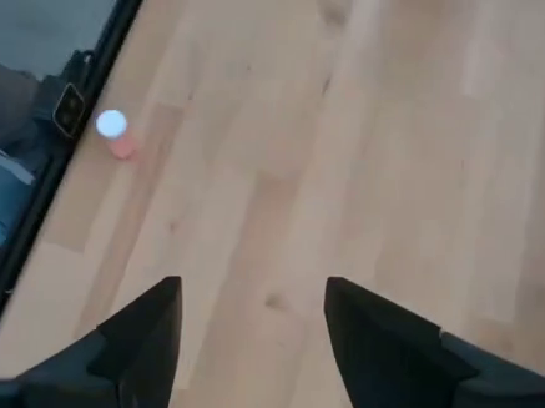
**Question:** Say the depth of the pink bottle.
A: 20.6 centimeters
B: 66.0 centimeters
C: 36.9 centimeters
**Answer:** C

**Question:** gripper cam: up or down to line up with the pink bottle?
A: up
B: down
**Answer:** A

**Question:** What's the horizontal offset of the pink bottle from the tool tip in this view?
A: 10.6 centimeters to the right
B: 10.6 centimeters to the left
**Answer:** B

